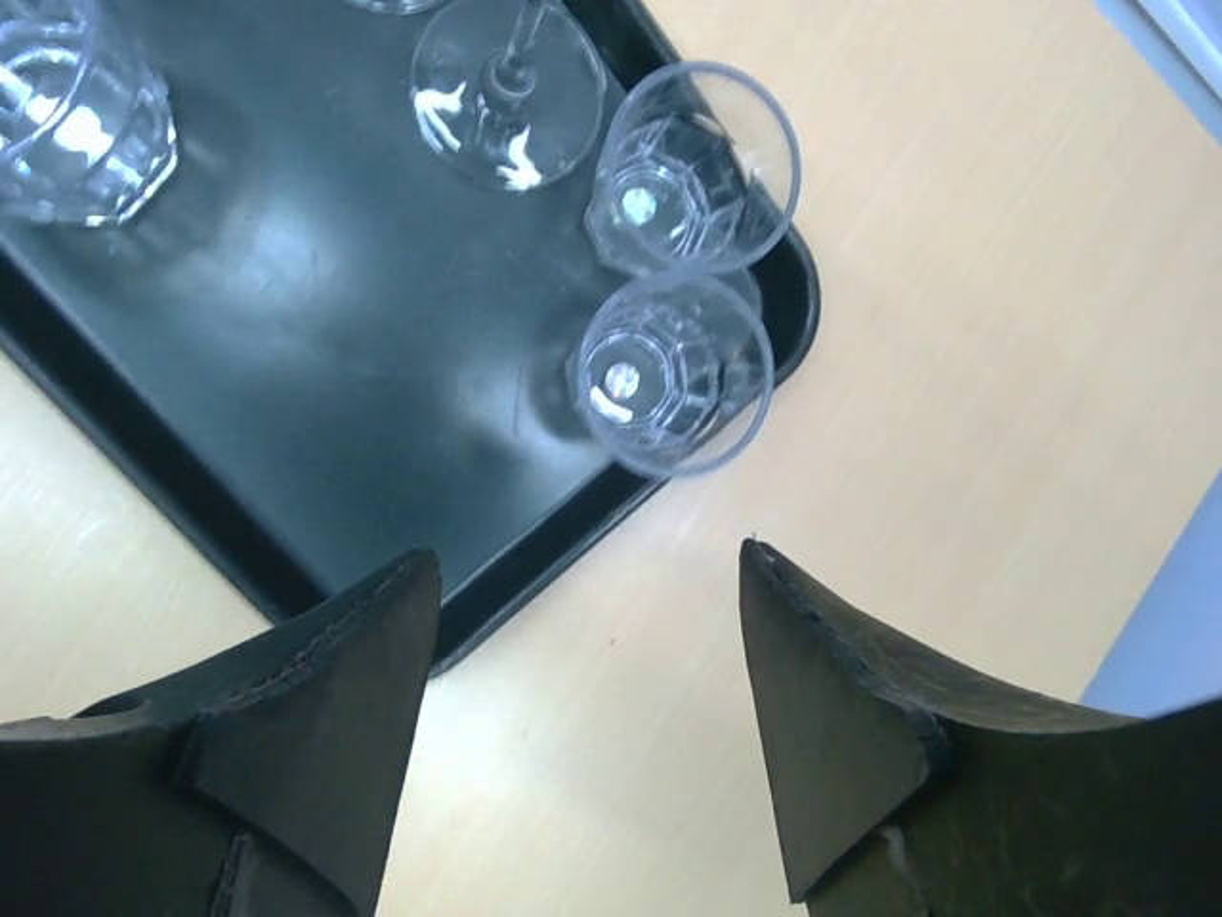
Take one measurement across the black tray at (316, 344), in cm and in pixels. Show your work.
Physical size ~ 20.3 cm
Edges: (180, 133), (587, 547)
Size in pixels = sqrt((587 - 180)**2 + (547 - 133)**2) = 581 px
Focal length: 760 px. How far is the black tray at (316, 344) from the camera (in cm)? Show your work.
Distance = focal length * physical size / size in pixels = 760 * 20.3 / 581 = 26.6 cm
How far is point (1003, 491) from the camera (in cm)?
35.2
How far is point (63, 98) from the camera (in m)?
0.247
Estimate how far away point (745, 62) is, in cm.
30.4
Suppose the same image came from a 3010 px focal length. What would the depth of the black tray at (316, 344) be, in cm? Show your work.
Distance = focal length * physical size / size in pixels = 3010 * 20.3 / 581 = 105.2 cm
